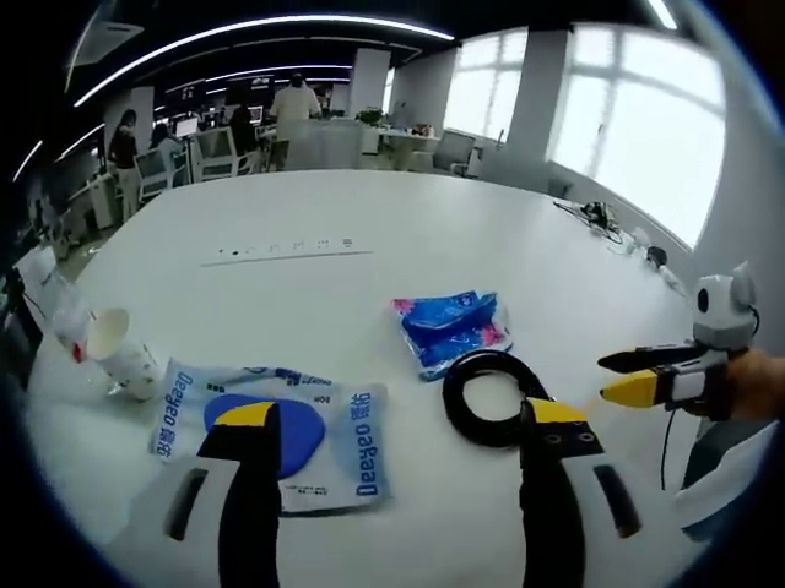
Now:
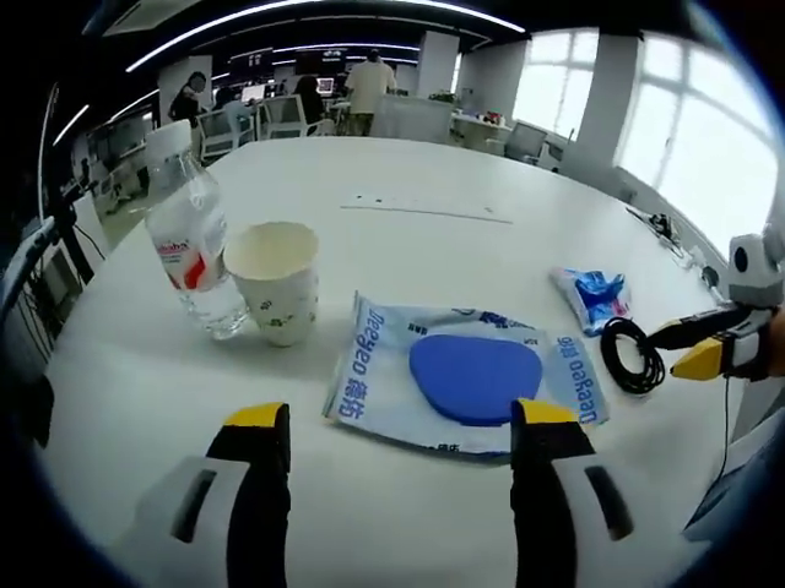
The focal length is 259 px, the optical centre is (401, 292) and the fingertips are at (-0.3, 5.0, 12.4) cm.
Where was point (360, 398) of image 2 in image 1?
[170, 443]
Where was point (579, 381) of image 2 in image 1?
[364, 448]
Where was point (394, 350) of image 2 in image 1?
[194, 407]
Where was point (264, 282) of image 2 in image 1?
[101, 361]
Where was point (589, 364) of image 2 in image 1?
[378, 428]
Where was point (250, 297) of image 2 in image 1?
[103, 368]
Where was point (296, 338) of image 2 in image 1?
[147, 395]
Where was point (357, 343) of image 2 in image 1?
[166, 401]
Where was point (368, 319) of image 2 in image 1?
[176, 380]
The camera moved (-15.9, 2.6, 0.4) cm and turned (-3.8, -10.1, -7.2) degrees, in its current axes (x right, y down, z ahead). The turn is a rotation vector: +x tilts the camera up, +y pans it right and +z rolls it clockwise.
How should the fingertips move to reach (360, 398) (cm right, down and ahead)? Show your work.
Match in image 1: (170, 443)
Lens distortion: too large to triangulate
Depth by eye ≈ 16.0 cm
Right of the camera ≈ -2.7 cm
Down from the camera ≈ 7.1 cm
From the fingertips = (right, down, depth) - fingertips = (-2.7, 7.1, 16.0) - (-0.3, 5.0, 12.4) = (-2.4, 2.1, 3.6) cm
Between the fingers? no
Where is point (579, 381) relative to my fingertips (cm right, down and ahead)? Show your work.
Match in image 1: (364, 448)
Lens distortion: too large to triangulate
Depth by eye ≈ 16.9 cm
Right of the camera ≈ 14.9 cm
Down from the camera ≈ 7.5 cm
From the fingertips = (right, down, depth) - fingertips = (14.9, 7.5, 16.9) - (-0.3, 5.0, 12.4) = (15.2, 2.5, 4.5) cm
Between the fingers? no
